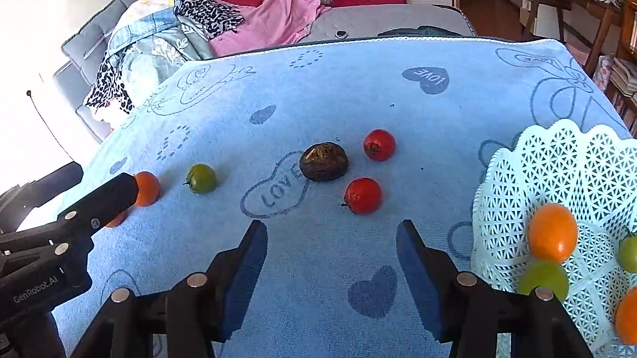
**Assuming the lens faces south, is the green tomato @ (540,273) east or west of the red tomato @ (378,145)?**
West.

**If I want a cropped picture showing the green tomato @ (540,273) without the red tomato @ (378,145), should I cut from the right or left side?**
Left.

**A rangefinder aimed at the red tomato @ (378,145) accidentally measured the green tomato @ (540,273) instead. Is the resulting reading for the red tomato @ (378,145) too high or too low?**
Too low.

